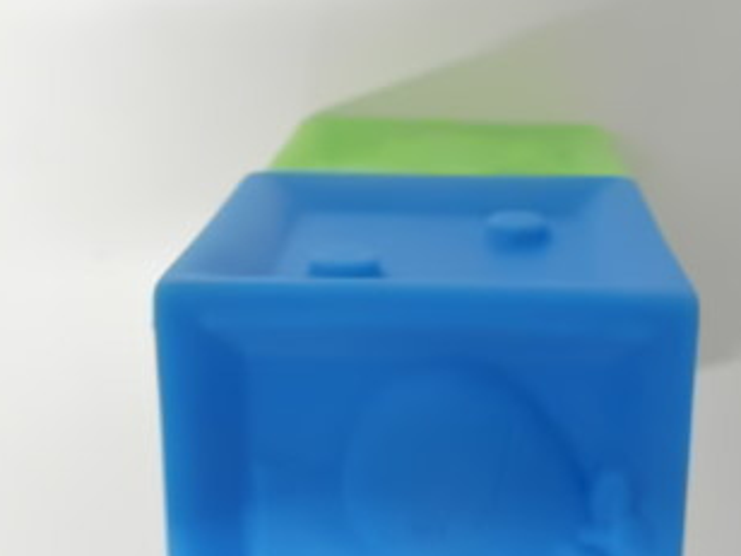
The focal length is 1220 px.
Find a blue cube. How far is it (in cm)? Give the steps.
Location: (427, 376)
Edges: (166, 452), (683, 463)
Apparent size = sqrt((683 - 166)^2 + (463 - 452)^2) = 517 px
True size: about 5.2 cm
Depth = focal length * true size / apparent size = 1220 * 5.2 / 517 = 12.3 cm
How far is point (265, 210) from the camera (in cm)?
15.2
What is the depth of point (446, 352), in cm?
12.1
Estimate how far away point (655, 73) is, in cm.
21.2
